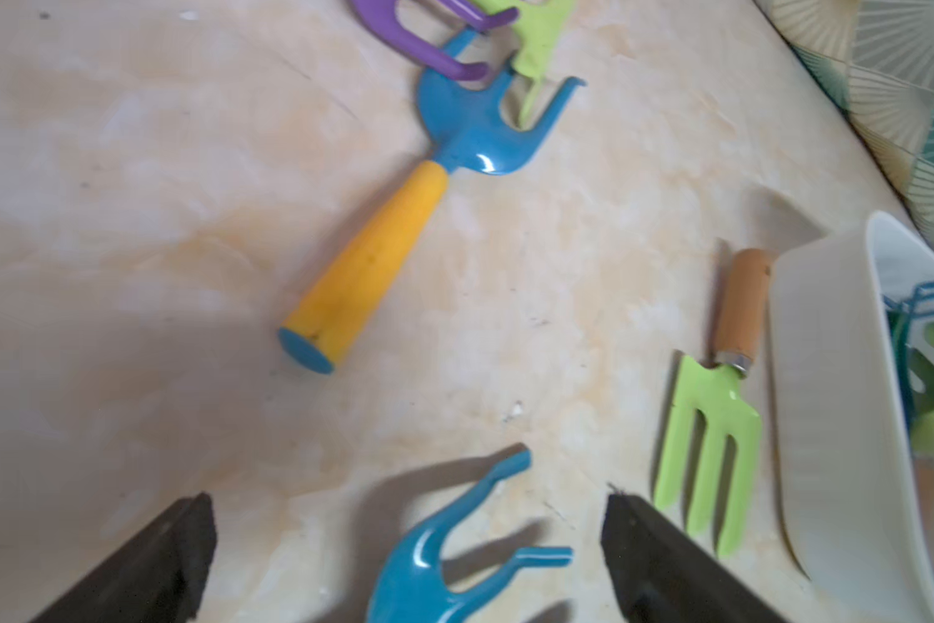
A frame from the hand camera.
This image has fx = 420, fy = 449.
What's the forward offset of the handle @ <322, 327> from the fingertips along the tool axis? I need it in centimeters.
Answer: about 6.5 cm
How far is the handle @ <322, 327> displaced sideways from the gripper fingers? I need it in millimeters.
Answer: 30 mm left
